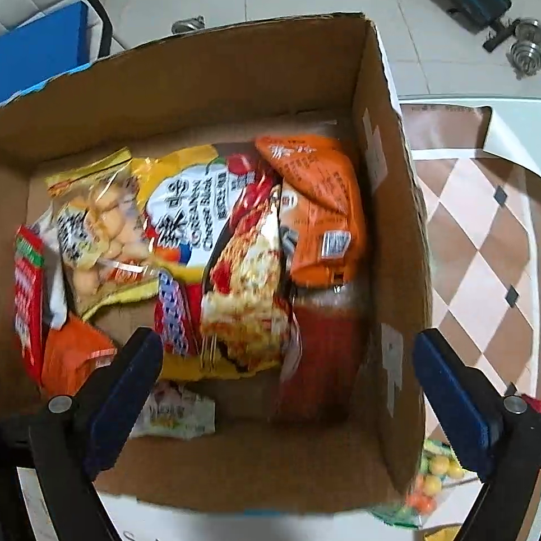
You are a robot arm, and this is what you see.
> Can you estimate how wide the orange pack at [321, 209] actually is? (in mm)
51 millimeters
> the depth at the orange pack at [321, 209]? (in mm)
206 millimeters
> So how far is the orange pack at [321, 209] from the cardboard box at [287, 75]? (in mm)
94 millimeters
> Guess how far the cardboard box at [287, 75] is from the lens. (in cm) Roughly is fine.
21 centimeters
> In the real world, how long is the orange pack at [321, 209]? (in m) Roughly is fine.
0.10 meters
